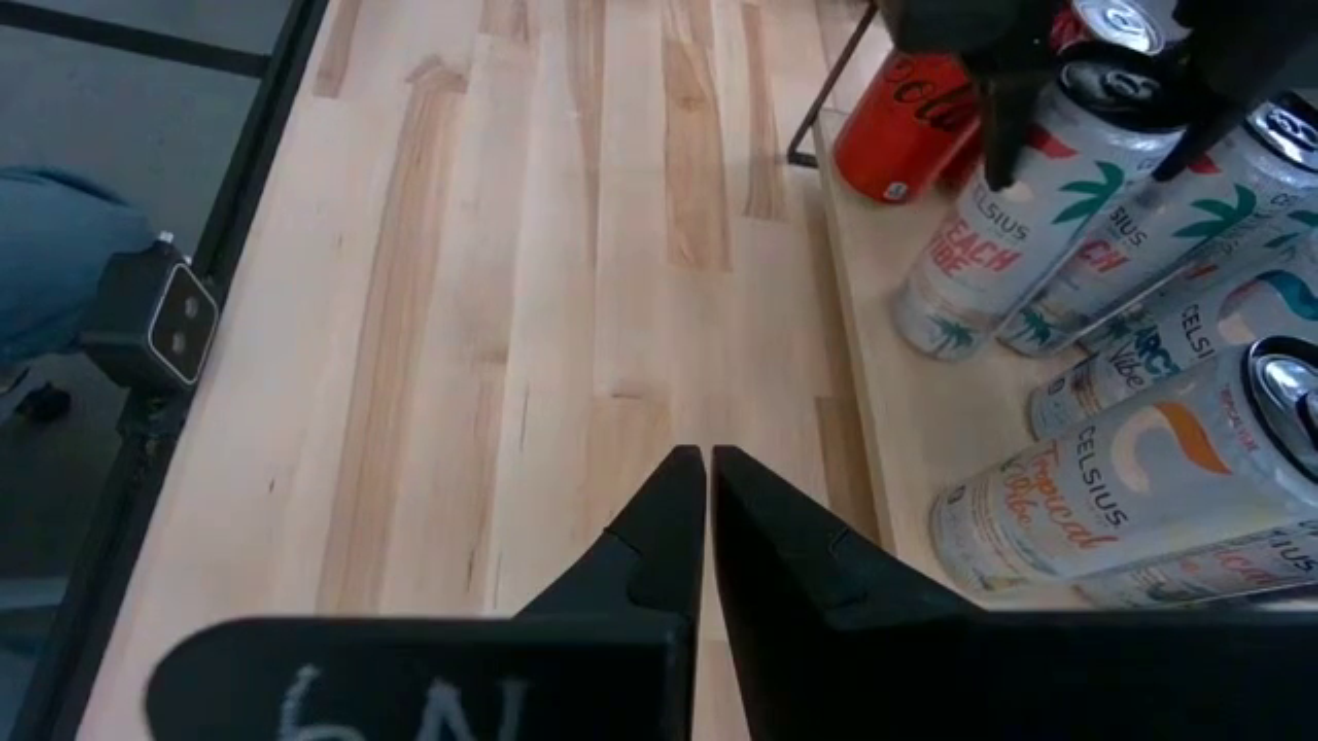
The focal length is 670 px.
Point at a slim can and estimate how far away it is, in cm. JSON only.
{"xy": [1257, 307], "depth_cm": 25.9}
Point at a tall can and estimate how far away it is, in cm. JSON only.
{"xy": [1183, 472], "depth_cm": 20.5}
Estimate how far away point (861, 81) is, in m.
0.552
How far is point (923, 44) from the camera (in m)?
0.209
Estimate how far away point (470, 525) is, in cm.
31.3
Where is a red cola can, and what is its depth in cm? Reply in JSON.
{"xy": [913, 116], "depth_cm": 35.8}
